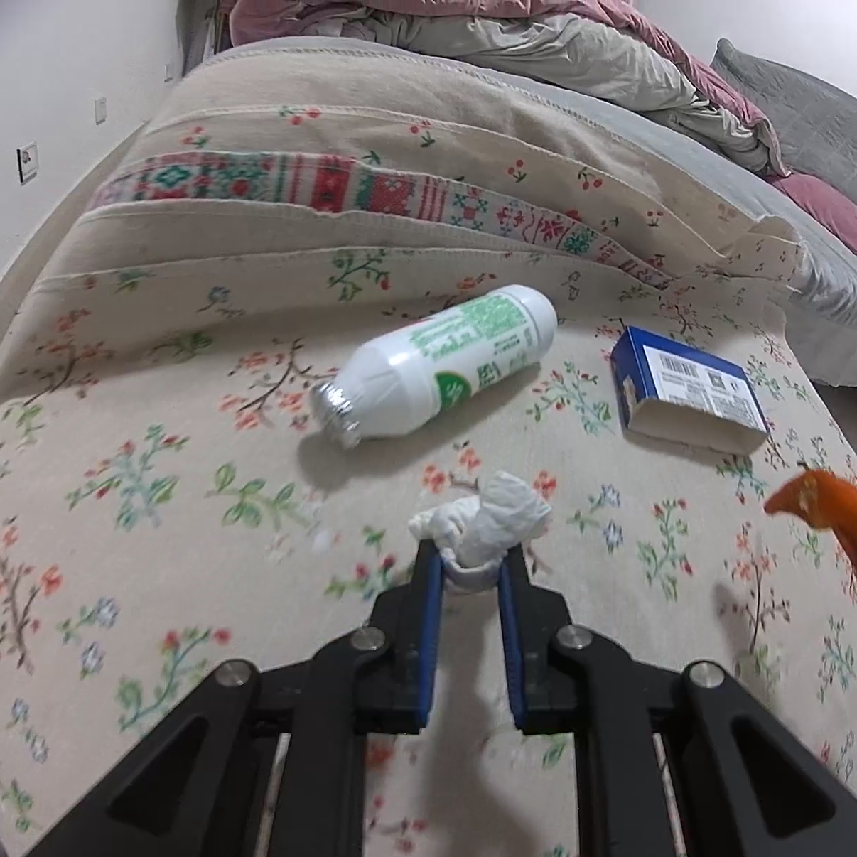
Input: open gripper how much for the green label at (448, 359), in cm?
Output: around 3.5 cm
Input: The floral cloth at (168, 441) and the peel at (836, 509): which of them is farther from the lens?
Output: the floral cloth
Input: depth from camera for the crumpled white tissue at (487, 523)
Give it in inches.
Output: around 4.3 in
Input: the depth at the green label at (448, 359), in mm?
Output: around 159 mm
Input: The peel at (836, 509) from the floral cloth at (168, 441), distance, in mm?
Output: around 257 mm
